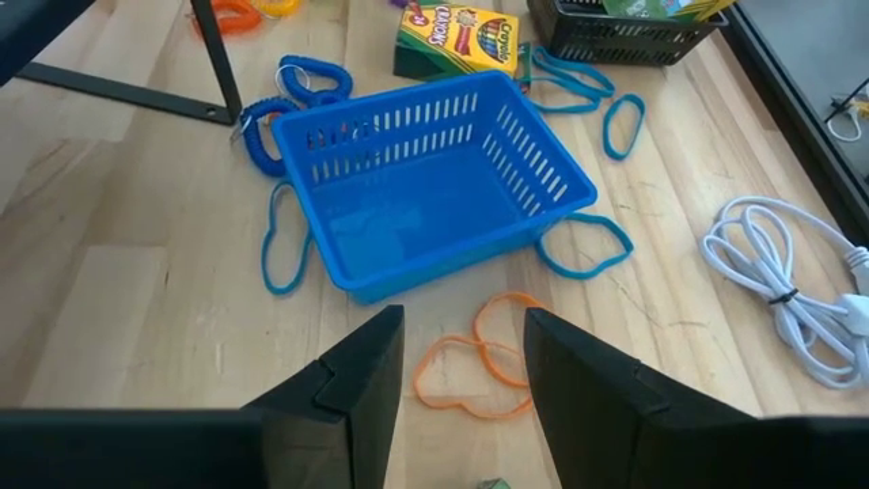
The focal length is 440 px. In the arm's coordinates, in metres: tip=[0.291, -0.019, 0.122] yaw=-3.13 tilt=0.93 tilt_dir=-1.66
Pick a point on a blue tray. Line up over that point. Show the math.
Blue tray: at (436, 174)
Where the gripper would land: (417, 425)
Offset right in the picture: about 0.010 m
Offset up in the picture: about 0.164 m
Picture right, in the arm's axes = (cos(yaw), sin(yaw)) = (cos(-3.13), sin(-3.13)) = (-1.000, -0.012)
Picture up, in the arm's axes = (-sin(yaw), cos(yaw)) = (0.012, -1.000)
Move = offset right * picture right + offset up * picture up = 0.010 * (-1.000, -0.012) + 0.164 * (0.012, -1.000) = (-0.008, -0.164) m
New position = tip + move = (0.291, -0.019) + (-0.008, -0.164) = (0.283, -0.183) m
Length of the move = sqrt((-0.008)^2 + (-0.164)^2) = 0.164 m
Lined up already (within 0.02 m)? 0.164 >= 0.02, so no
